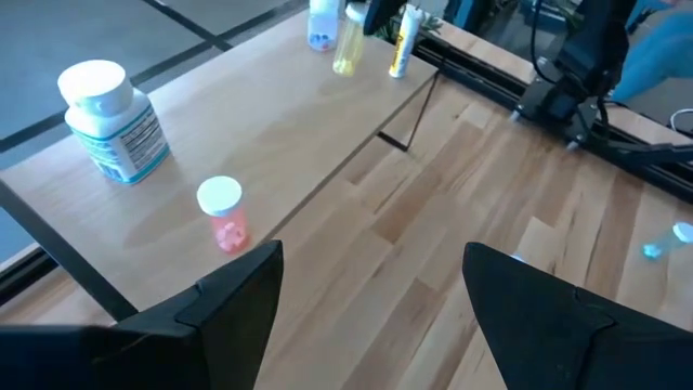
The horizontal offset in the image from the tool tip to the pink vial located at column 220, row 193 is 8.9 cm left.
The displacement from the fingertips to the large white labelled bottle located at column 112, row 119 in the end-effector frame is 17.1 cm left, 2.5 cm up and 14.2 cm forward.
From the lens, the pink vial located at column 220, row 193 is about 21.3 cm away.
